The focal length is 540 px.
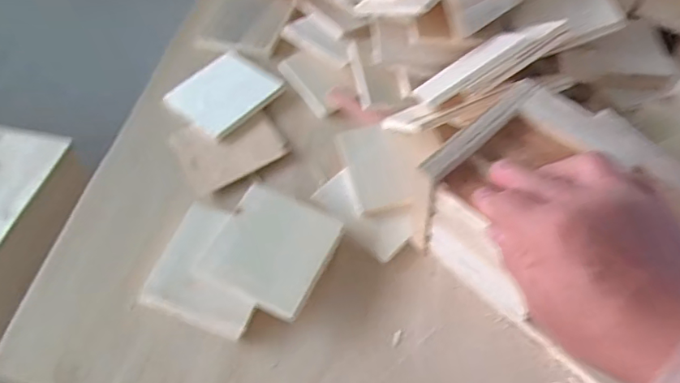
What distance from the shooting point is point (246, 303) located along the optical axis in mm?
431

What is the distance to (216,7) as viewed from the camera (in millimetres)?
692

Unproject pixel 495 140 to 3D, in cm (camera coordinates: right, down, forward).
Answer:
(11.5, -3.8, 40.0)

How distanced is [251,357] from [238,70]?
1.060 feet

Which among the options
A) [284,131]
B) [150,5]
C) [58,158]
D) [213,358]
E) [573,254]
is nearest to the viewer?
[573,254]

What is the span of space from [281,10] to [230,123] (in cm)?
17.7

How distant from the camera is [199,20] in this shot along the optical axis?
0.683 metres

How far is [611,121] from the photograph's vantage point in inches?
15.39

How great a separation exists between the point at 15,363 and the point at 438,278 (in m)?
0.363

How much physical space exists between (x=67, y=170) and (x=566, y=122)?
1067 millimetres

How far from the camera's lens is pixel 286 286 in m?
0.427

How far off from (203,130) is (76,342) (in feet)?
0.752

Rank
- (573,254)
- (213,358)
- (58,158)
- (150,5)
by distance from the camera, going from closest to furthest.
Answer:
(573,254), (213,358), (58,158), (150,5)

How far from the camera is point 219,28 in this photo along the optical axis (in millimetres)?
658

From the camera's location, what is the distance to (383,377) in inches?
15.75

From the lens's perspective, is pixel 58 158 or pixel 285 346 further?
pixel 58 158

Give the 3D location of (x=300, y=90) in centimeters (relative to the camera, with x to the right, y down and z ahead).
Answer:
(-4.2, -10.7, 57.2)

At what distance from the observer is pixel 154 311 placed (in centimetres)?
44.1

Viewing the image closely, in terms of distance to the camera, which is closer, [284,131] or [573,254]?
[573,254]

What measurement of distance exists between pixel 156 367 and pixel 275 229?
5.67 inches

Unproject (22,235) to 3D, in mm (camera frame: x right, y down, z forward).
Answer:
(-622, 87, 1058)

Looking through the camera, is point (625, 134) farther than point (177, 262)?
No

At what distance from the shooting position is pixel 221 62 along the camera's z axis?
24.22 inches
